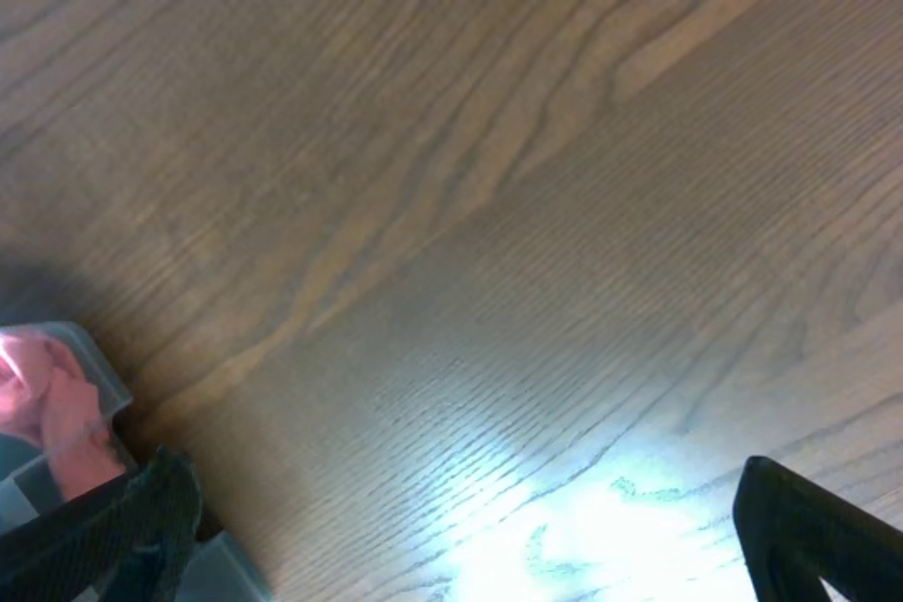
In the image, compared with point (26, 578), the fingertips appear higher.
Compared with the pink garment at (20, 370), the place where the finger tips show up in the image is lower.
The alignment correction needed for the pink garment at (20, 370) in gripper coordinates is 23.9 cm to the left and 8.3 cm down.
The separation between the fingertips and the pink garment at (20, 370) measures 30.5 cm.
